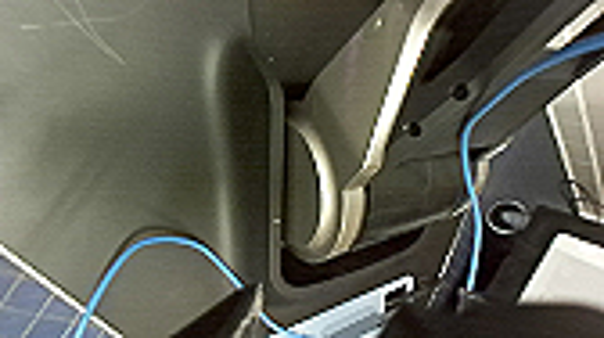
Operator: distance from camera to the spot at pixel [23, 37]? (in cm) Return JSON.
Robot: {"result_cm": 18.5}
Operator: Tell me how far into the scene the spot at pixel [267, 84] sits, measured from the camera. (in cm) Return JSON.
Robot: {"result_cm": 22.5}
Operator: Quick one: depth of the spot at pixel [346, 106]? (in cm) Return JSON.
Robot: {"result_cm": 20.5}
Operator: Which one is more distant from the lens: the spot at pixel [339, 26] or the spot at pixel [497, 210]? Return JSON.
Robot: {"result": "spot at pixel [497, 210]"}
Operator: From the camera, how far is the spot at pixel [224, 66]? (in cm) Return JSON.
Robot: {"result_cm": 24.1}
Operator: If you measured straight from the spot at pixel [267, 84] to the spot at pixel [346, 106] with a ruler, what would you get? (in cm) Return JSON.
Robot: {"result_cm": 5.9}
